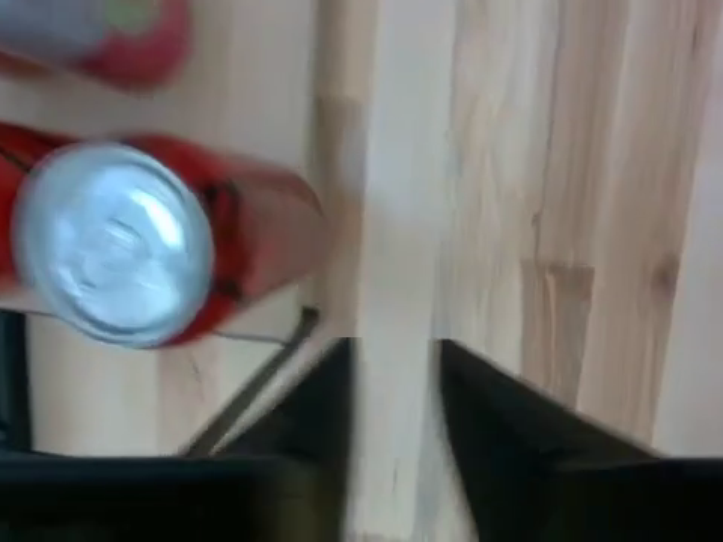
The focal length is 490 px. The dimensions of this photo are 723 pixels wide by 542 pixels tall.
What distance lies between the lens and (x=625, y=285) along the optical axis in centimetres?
23.8

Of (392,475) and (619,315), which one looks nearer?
(619,315)

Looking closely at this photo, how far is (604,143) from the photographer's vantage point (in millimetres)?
232

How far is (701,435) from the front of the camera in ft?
0.793

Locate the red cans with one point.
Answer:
[112, 240]

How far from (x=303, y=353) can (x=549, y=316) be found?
128 millimetres

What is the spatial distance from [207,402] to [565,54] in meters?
0.258

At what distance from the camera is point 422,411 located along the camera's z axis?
0.847ft

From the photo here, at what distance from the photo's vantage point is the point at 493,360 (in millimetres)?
251

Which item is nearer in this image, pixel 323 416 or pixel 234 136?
pixel 323 416

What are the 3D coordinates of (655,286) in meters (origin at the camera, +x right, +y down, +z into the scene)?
(0.142, 0.008, 0.236)

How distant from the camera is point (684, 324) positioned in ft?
0.776

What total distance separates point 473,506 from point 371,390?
0.177 metres

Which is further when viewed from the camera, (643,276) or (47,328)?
(47,328)

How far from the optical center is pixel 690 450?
243 mm

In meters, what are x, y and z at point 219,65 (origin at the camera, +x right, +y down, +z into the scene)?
(-0.069, -0.099, 0.234)

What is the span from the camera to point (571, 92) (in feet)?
0.757

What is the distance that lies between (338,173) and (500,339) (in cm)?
11.8
